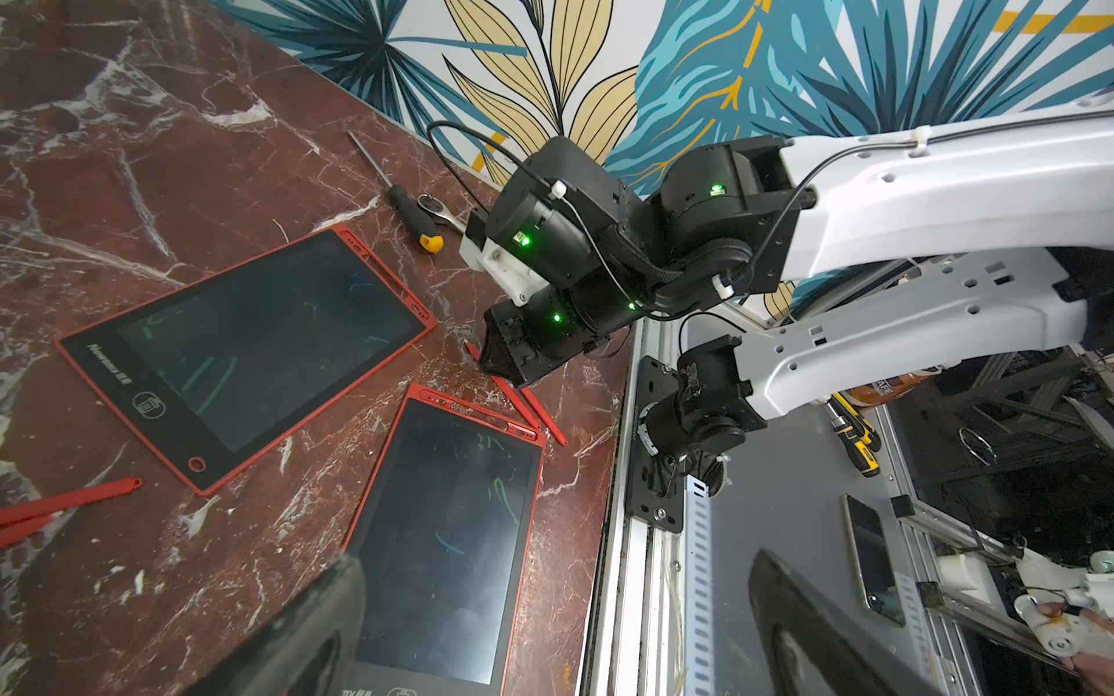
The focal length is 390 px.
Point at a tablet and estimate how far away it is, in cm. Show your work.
Location: (226, 361)
Edge pixels: (205, 279), (309, 418)
Span in the image = √((309 − 205)² + (418 − 279)²) = 174 px
True span ≈ 14.3 cm
Depth = focal length × true span ÷ span in the image = 390 × 14.3 ÷ 174 = 32.1 cm
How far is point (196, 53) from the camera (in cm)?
42.8
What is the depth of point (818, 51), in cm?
42.9
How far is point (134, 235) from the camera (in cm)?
32.0
